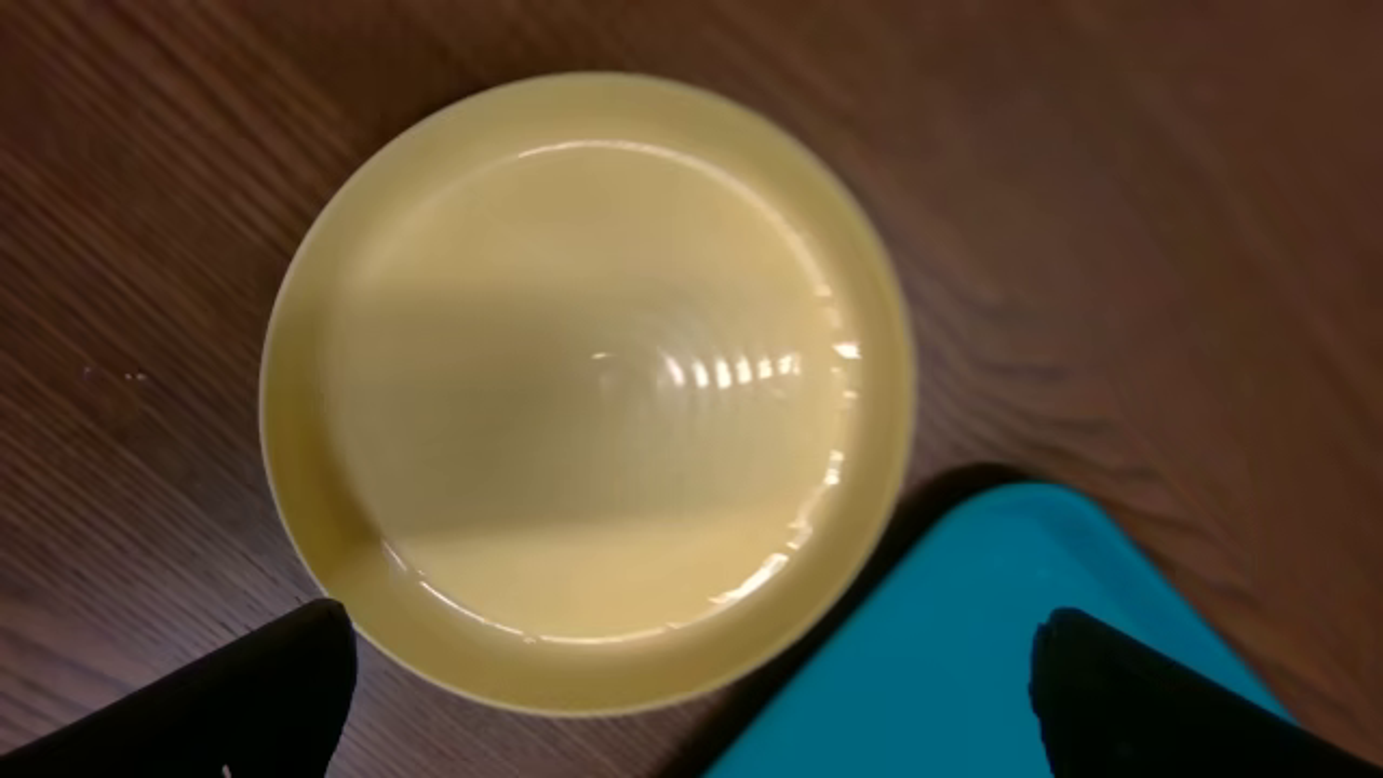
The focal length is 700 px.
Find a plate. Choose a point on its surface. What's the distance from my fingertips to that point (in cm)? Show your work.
Where the fingertips would meet: at (688, 639), depth ≈ 9.5 cm
Plate: at (588, 377), depth ≈ 22.3 cm
Forward = object depth − fingertip depth = 22.3 − 9.5 = 12.8 cm
Right of the fingertips ≈ -3.3 cm
Down from the fingertips ≈ -3.8 cm
Straight-line distance = √(forward² + right² + down²) = √(12.8² + (-3.3)² + (-3.8)²) = 13.8 cm
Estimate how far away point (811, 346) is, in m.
0.234
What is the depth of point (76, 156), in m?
0.190
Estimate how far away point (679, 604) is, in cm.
23.6
